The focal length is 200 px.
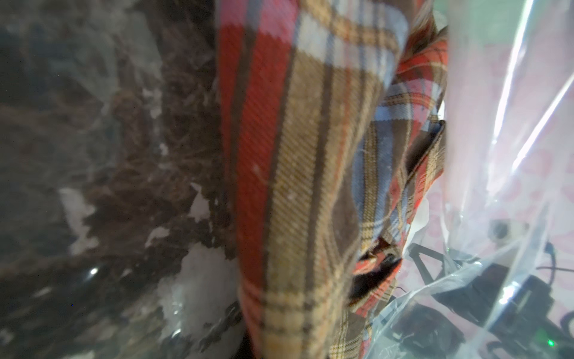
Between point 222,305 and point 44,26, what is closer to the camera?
point 44,26

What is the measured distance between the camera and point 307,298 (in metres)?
0.053

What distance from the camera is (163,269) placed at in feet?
0.266

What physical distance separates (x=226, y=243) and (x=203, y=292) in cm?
2.5

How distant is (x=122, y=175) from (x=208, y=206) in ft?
0.108

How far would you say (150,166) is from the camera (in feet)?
0.221

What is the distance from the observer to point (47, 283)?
0.057 m

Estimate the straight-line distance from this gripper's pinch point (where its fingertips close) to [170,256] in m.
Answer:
0.052

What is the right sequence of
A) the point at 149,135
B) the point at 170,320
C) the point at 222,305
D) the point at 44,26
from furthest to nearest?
the point at 222,305
the point at 170,320
the point at 149,135
the point at 44,26

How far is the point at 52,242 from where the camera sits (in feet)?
0.183

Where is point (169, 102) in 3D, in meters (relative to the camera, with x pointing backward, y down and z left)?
(-0.066, -0.023, 0.037)

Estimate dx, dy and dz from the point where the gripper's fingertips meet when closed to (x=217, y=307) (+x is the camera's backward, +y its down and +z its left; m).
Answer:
(-0.014, 0.015, 0.035)

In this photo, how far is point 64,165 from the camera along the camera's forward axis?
2.09 inches

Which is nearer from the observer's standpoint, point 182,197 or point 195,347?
point 182,197

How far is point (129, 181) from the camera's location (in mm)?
64

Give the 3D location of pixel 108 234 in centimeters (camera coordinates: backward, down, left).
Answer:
(-6.5, 1.7, 5.6)

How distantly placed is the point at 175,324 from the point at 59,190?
73 millimetres

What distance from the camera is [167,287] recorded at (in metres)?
0.085

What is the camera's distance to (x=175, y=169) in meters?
0.074

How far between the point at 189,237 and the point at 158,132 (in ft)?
0.138

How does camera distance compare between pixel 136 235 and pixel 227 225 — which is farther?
pixel 227 225

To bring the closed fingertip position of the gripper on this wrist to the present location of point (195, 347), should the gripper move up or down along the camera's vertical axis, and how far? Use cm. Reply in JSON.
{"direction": "down", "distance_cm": 3.3}

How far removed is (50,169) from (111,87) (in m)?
0.025

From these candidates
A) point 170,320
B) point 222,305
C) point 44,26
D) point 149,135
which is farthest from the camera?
point 222,305

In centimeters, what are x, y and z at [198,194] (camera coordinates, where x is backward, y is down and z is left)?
(-8.3, 0.6, 3.4)
